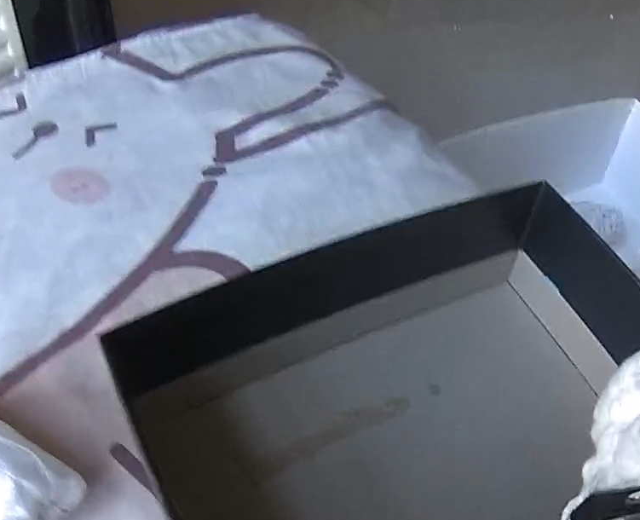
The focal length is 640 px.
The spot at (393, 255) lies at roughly 10in from the camera.
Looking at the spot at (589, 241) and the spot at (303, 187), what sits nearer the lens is the spot at (589, 241).
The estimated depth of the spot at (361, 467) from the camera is 10in.
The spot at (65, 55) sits 19in from the camera.
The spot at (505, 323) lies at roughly 12in from the camera.
